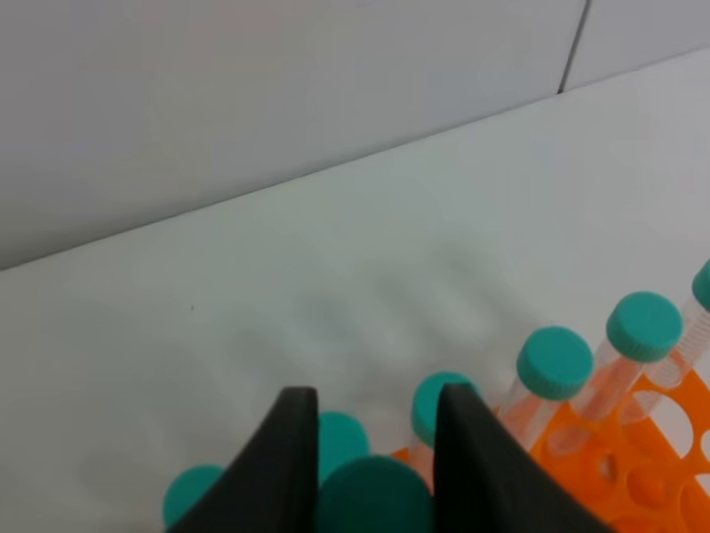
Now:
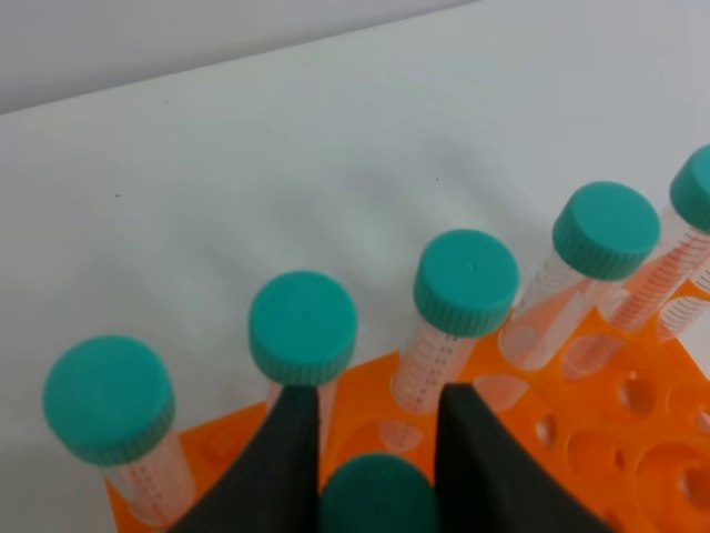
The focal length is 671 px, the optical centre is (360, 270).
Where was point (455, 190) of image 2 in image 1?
[462, 289]
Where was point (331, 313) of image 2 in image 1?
[353, 441]
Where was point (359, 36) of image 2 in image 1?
[379, 155]
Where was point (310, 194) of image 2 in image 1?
[340, 298]
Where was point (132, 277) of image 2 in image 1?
[199, 376]
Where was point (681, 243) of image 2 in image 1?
[618, 364]
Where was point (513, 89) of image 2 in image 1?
[510, 196]
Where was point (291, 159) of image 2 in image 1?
[324, 268]
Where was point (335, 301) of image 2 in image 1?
[356, 432]
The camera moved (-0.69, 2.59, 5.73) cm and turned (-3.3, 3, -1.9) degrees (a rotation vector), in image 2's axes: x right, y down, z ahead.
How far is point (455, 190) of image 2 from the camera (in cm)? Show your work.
In image 1: (462, 289)
Lens distortion: small
Corrected for the turn = (462, 289) rotated by (3.3, -3, 1.9) degrees = (426, 253)
Parallax in y = 253 - 190 = 63 px
Pixels from centre = 253 - 270 = -17 px
Depth = (focal length * move down - pixels from centre * move ahead) / parallax = (671 * 2.59 - (-17) * 5.73) / 63 = (1737.89 - (-97.41)) / 63 = 1835.3 / 63 = 29.1 cm
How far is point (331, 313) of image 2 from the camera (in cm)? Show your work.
In image 1: (353, 441)
Lens distortion: small
Corrected for the turn = (353, 441) rotated by (3.3, -3, 1.9) degrees = (313, 400)
Parallax in y = 400 - 313 = 87 px
Pixels from centre = 400 - 270 = 130 px
Depth = (focal length * move down - pixels from centre * move ahead) / parallax = (671 * 2.59 - 130 * 5.73) / 87 = (1737.89 - 744.9) / 87 = 992.99 / 87 = 11.4 cm
